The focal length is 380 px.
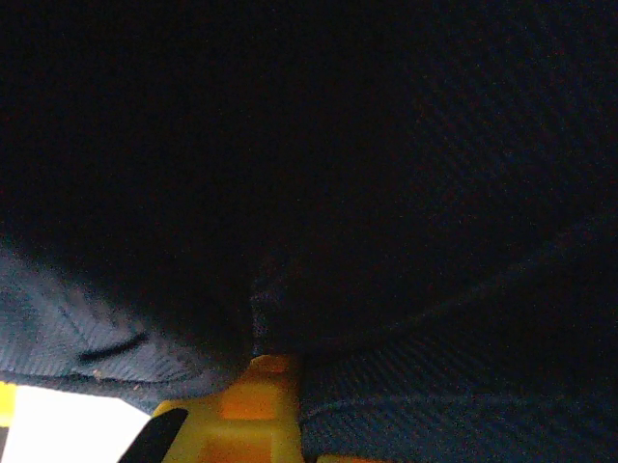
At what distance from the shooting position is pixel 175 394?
0.222 feet

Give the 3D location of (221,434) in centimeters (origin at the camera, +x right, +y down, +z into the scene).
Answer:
(-1.3, 3.2, 5.9)

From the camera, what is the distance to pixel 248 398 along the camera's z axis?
7.0cm

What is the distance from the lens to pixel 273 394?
7.0 cm

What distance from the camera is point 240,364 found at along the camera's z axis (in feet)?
0.237

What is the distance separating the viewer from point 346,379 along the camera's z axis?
0.067m

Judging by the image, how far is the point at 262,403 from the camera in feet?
0.226

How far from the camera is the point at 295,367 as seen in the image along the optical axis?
0.080 meters

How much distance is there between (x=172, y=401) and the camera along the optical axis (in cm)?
6.6

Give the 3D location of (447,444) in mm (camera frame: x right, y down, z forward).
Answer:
(17, 26, 46)

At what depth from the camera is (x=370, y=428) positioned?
0.178ft
